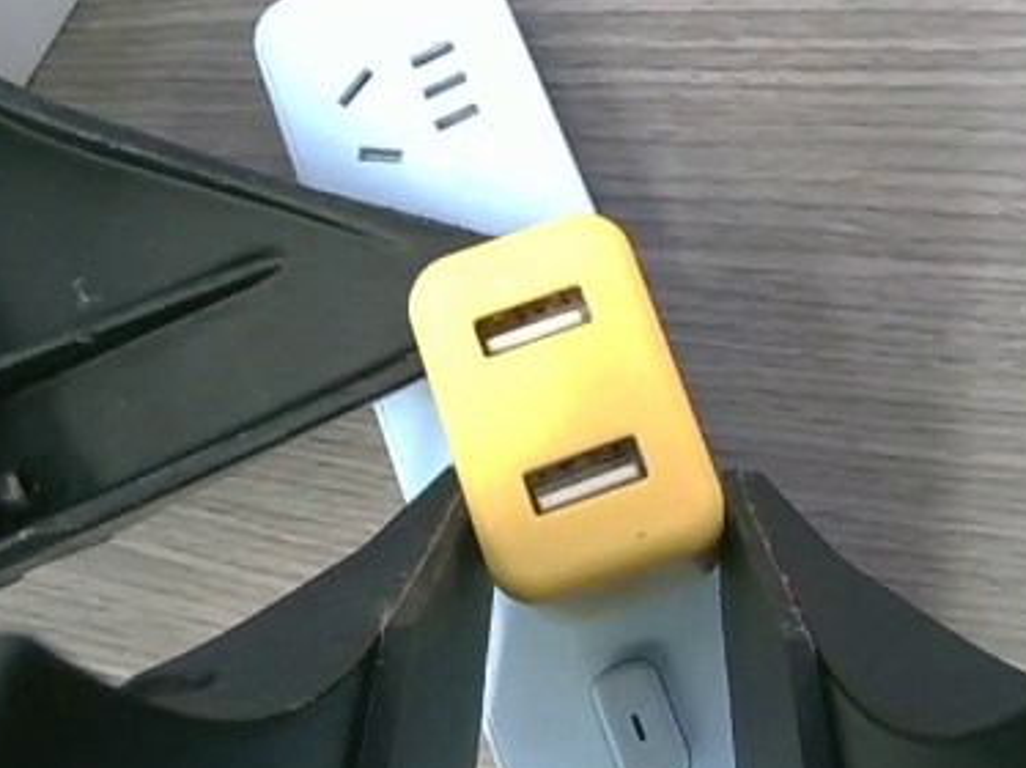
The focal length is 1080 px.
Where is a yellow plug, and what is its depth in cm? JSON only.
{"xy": [585, 475], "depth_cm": 12.5}
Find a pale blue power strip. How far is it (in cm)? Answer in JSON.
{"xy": [401, 80], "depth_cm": 18.1}
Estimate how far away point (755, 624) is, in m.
0.11
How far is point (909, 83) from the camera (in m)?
0.18
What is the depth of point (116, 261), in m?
0.15
